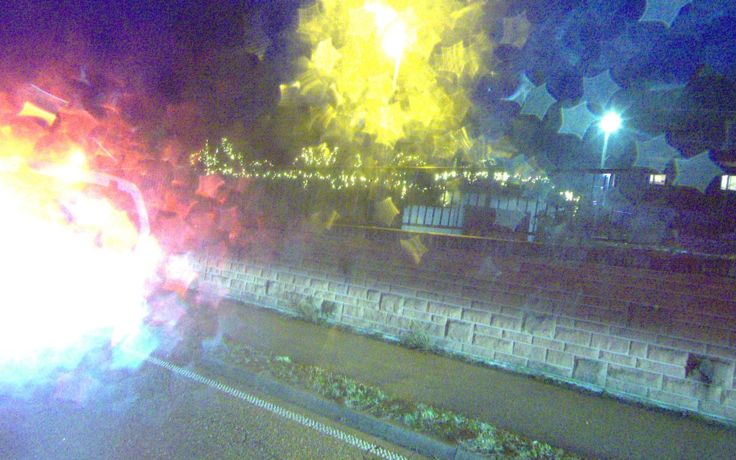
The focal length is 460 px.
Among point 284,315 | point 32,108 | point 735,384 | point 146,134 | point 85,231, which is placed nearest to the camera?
point 32,108

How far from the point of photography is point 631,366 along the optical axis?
18.6 ft

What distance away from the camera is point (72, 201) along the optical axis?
3.83 m

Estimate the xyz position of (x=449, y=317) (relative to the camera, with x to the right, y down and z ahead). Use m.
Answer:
(1.18, 1.23, 6.83)

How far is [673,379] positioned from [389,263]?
12.8 feet

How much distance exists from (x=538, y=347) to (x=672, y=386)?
1.47 m

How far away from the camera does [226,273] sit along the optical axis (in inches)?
358

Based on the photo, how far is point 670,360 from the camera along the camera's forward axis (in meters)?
5.50

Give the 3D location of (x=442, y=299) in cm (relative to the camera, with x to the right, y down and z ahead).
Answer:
(110, 99, 691)

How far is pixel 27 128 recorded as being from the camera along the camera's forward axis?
342cm

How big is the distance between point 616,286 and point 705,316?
2.98 feet

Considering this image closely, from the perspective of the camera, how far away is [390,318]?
7.28 m

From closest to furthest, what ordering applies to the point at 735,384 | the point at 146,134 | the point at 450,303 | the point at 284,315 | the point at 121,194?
1. the point at 121,194
2. the point at 735,384
3. the point at 450,303
4. the point at 284,315
5. the point at 146,134

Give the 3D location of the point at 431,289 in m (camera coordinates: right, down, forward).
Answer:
(0.95, 0.87, 7.01)

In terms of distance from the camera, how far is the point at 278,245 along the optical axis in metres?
8.57

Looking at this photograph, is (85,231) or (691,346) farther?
(691,346)

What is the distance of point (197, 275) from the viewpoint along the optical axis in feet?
31.2

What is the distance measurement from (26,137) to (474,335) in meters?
5.60

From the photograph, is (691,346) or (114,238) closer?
(114,238)

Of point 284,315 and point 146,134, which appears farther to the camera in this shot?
point 146,134

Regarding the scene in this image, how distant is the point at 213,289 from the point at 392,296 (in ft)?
13.3

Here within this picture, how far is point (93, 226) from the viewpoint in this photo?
383cm

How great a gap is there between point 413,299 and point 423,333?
53cm
